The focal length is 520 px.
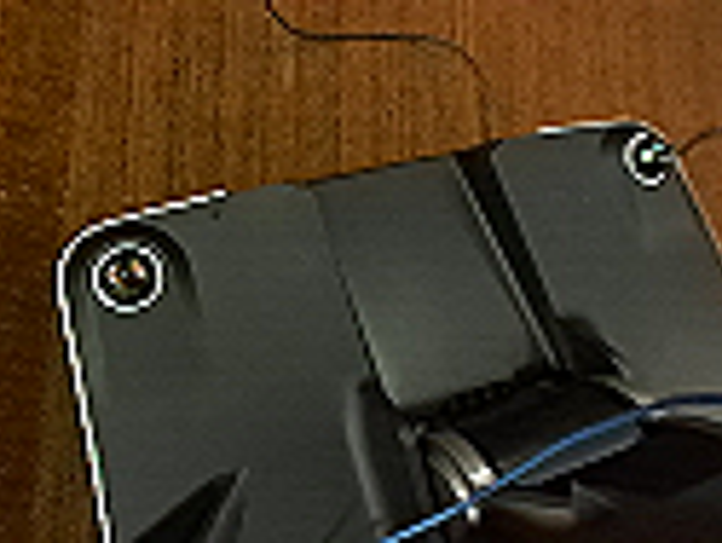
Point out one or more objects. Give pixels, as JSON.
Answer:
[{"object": "thin dark cable", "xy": [378, 37]}]

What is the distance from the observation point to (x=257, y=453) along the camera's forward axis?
1.305ft

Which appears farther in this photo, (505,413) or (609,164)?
(609,164)

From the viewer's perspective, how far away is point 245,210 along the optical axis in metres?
0.45

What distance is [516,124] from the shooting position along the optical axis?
900 millimetres

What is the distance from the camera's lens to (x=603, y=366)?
0.50 meters

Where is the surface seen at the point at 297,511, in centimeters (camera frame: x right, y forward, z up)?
(-4.9, 39.3, -18.1)

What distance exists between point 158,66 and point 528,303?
1.896 feet

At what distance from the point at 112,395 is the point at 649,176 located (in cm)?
56.3

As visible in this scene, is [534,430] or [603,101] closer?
[534,430]

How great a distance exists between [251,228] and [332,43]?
0.48 metres

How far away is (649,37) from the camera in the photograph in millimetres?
1022

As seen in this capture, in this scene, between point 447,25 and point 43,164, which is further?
point 447,25

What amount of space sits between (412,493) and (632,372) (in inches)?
10.14

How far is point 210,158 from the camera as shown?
28.26 inches

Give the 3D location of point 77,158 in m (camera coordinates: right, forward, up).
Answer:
(-0.370, 0.658, 0.147)

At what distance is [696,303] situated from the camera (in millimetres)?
559

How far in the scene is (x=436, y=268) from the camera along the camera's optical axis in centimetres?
51.9
